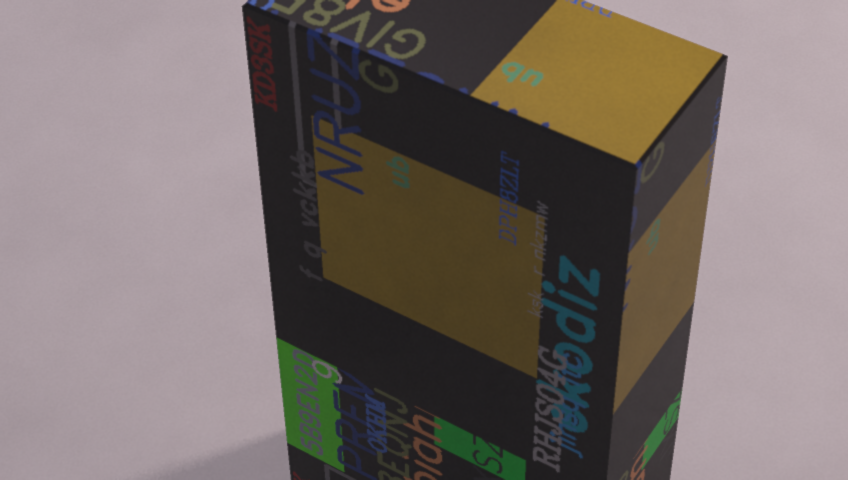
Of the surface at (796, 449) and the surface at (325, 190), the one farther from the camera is the surface at (796, 449).
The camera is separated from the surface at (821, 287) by 0.559 m.
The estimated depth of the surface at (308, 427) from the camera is 0.482 m.
